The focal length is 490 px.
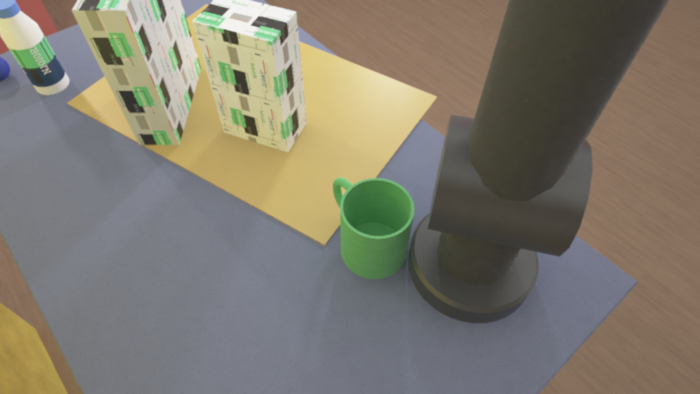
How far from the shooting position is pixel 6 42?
671mm

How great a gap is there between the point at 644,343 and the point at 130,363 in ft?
4.070

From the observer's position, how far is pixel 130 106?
62.1 centimetres

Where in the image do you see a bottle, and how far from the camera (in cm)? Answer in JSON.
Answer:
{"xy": [31, 49], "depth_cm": 68.3}

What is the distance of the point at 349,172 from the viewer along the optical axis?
651 mm

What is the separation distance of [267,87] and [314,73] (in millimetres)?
201

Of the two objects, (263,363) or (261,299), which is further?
(261,299)

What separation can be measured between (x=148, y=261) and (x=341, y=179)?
247mm

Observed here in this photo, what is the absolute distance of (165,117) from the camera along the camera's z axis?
2.087ft

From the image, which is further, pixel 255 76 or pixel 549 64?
pixel 255 76

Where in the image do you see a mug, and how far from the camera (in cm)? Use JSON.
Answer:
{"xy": [373, 218], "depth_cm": 59.2}

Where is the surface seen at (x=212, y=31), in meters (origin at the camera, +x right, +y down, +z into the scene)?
(-0.154, -0.186, 0.549)

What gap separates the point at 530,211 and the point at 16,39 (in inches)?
27.41

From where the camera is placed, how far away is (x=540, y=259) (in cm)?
57.6

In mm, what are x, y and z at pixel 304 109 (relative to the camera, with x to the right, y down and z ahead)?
(-63, -122, 679)

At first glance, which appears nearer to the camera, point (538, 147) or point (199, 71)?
point (538, 147)

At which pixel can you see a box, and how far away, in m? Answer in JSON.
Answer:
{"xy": [144, 62], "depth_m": 0.565}

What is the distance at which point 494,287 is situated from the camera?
516mm

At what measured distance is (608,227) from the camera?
145.2 centimetres

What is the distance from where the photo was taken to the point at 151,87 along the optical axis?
595 millimetres
